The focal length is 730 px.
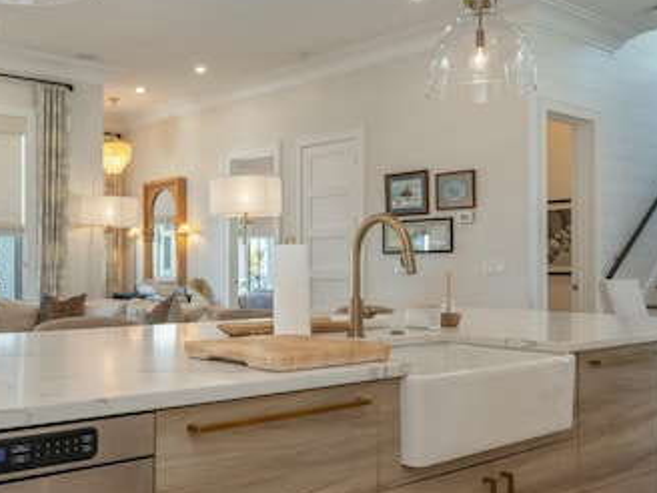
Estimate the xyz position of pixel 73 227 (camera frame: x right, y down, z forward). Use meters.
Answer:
(-2.57, -0.19, 7.11)

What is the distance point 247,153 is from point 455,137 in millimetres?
2571

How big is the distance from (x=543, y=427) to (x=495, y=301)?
4.12m

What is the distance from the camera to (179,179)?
346 inches

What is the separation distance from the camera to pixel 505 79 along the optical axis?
124 inches

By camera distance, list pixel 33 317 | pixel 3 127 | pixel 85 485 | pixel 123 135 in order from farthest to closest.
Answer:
1. pixel 123 135
2. pixel 3 127
3. pixel 33 317
4. pixel 85 485

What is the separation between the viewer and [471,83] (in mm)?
3137

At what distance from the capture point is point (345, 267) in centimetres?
694

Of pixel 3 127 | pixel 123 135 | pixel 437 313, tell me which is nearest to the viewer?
pixel 437 313

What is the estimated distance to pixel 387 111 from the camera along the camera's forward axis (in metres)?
6.68

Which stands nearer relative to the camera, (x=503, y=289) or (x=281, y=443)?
(x=281, y=443)

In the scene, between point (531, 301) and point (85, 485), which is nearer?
point (85, 485)

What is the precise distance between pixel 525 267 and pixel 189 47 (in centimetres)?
349

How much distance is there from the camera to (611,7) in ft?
19.6

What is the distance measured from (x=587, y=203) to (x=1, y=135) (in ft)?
17.4

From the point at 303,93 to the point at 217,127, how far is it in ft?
4.57

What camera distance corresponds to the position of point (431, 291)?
6.38m

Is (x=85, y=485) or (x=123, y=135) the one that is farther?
(x=123, y=135)

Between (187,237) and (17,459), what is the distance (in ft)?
25.3

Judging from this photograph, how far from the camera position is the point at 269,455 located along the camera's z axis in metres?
1.40

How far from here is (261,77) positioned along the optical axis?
7676 millimetres

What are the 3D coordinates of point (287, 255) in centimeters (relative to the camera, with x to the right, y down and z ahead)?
(-12, 3, 203)

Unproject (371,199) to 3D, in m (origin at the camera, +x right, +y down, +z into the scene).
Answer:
(0.37, -0.42, 6.81)
